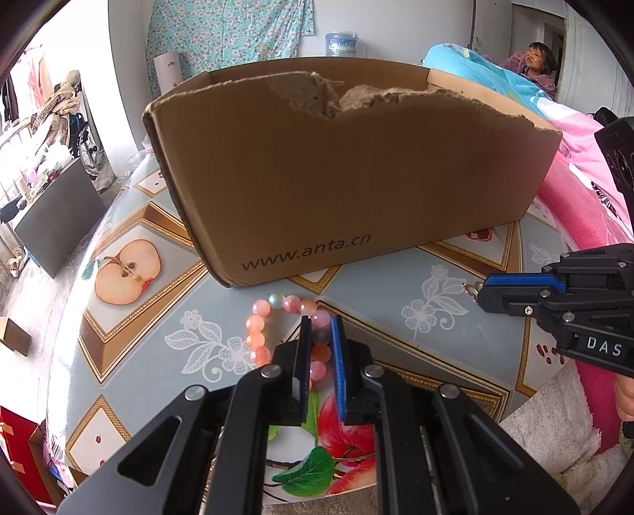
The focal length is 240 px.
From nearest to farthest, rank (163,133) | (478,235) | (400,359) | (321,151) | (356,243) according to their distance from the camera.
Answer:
(163,133), (321,151), (400,359), (356,243), (478,235)

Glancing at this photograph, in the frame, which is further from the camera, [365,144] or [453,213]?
[453,213]

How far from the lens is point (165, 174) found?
78mm

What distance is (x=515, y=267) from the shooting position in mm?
153

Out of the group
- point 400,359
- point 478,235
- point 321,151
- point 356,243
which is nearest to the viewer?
point 321,151

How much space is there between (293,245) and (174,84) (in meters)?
1.98

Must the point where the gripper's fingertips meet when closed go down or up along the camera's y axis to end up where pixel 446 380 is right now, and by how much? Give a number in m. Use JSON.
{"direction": "down", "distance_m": 0.026}

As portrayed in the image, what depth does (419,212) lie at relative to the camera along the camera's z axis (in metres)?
0.13

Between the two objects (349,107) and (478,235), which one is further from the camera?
(478,235)

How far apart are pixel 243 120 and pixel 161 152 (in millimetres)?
34

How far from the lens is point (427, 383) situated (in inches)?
4.23

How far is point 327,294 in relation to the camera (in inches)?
5.63

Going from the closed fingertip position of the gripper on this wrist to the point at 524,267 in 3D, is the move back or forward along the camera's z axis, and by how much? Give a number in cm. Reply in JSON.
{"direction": "forward", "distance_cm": 2.2}

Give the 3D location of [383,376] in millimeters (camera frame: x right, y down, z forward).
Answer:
(22, 36, 73)

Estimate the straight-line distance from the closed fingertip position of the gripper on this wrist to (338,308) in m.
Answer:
0.02

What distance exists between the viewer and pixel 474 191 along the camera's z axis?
13.1cm

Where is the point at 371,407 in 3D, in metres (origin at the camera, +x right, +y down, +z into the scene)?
(0.017, 0.044, 0.066)

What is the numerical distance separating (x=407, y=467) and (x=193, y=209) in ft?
0.37

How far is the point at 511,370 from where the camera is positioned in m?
0.10

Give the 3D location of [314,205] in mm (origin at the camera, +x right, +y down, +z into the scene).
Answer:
(-1, -28, 108)

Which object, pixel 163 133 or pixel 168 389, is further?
pixel 168 389

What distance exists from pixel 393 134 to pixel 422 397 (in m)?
0.10

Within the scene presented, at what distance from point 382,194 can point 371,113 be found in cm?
4.4

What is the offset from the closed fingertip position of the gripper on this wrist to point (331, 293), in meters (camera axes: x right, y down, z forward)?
(0.009, -0.019, 0.013)

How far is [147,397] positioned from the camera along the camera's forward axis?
0.10 metres

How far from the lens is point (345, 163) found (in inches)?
3.74

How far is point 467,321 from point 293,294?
0.11 metres
